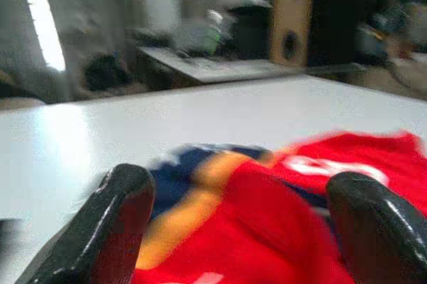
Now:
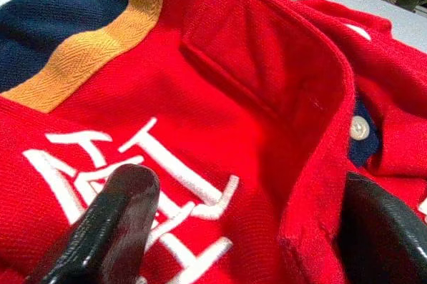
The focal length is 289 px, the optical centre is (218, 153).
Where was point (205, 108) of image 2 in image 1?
[255, 259]
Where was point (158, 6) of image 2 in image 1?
[221, 190]
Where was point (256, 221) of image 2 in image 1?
out of view
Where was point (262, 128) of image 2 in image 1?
[294, 273]
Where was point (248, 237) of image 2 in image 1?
out of view
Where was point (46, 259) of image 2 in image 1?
on the gripper
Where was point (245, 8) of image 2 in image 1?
[274, 194]
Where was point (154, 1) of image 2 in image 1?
[219, 187]
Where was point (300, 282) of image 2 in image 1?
on the gripper
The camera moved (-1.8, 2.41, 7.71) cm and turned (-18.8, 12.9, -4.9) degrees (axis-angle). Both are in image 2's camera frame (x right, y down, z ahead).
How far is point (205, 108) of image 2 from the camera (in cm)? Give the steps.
In image 1: (255, 259)
Lens distortion: small
Without the rotation = (255, 259) rotated by (18.8, -12.9, 4.9) degrees = (184, 159)
Parallax in y = 159 - 108 = 51 px
Pixels from centre = 159 - 153 = 6 px
Depth = (focal length * move down - pixels from centre * move ahead) / parallax = (289 * 2.41 - 6 * 7.71) / 51 = (696.49 - 46.26) / 51 = 650.23 / 51 = 12.7 cm
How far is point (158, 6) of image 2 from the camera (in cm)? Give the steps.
In image 1: (221, 190)
Lens distortion: small
Without the rotation = (221, 190) rotated by (18.8, -12.9, 4.9) degrees = (155, 91)
Parallax in y = 91 - 6 = 85 px
Pixels from centre = 91 - 153 = -62 px
Depth = (focal length * move down - pixels from centre * move ahead) / parallax = (289 * 2.41 - (-62) * 7.71) / 85 = (696.49 - (-478.02)) / 85 = 1174.51 / 85 = 13.8 cm
